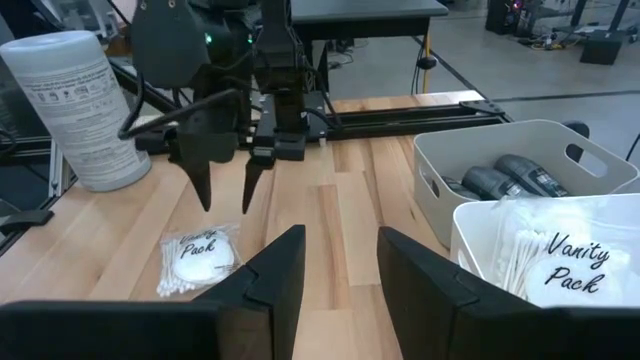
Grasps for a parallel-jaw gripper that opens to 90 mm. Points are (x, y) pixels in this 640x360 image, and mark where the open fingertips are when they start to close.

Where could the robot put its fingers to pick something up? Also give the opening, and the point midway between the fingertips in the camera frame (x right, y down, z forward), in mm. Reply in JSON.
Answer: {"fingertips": [[158, 274], [238, 243]], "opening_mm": 90, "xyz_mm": [-133, 86, 366]}

